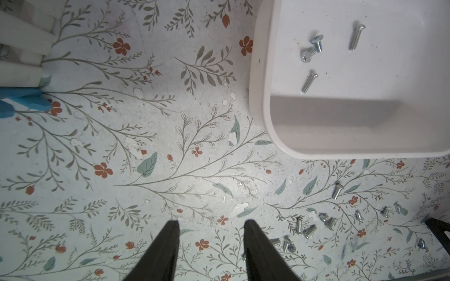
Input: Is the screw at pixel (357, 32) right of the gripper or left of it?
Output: The lateral correction needed for the screw at pixel (357, 32) is to the right.
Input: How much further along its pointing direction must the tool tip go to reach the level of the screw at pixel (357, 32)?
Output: The remaining forward travel before the fingers are even with the screw at pixel (357, 32) is 145 millimetres.
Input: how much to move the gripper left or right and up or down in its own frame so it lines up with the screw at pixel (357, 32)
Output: In the tool frame, pointing the fingers straight at the screw at pixel (357, 32) calls for a shift of 158 millimetres right and 109 millimetres up.
